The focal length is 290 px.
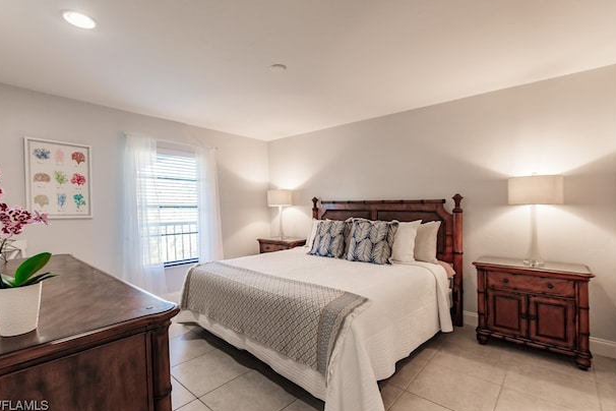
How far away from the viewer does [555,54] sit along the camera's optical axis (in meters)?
2.33

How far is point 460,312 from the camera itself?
10.4 ft

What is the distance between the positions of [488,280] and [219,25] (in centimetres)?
303

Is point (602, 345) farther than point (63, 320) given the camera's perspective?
Yes

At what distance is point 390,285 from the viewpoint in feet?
7.43

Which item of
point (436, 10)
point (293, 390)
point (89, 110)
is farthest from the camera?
point (89, 110)

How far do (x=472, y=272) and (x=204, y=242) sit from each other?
135 inches

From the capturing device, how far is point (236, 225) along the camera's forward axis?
4.72 metres

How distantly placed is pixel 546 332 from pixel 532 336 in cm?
11

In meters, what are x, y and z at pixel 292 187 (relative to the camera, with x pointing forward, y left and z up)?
(4.92, 0.27, 0.31)

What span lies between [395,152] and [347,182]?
817 millimetres

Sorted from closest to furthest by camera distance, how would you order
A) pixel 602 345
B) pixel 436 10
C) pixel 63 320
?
1. pixel 63 320
2. pixel 436 10
3. pixel 602 345

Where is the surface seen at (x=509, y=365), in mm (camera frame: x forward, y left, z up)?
(2401, -1629, -1290)

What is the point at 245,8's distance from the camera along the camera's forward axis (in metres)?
1.73

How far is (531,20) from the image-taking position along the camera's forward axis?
6.23 ft

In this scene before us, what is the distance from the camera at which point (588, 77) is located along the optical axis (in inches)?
101

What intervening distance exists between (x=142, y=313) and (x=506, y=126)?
11.3ft

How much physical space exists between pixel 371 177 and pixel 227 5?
9.00ft

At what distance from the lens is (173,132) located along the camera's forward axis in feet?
13.0

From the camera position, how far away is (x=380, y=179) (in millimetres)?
3874

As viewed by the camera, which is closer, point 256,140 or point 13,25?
point 13,25

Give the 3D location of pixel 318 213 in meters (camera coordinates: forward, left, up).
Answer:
(4.49, -0.16, -0.11)

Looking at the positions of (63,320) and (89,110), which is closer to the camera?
(63,320)
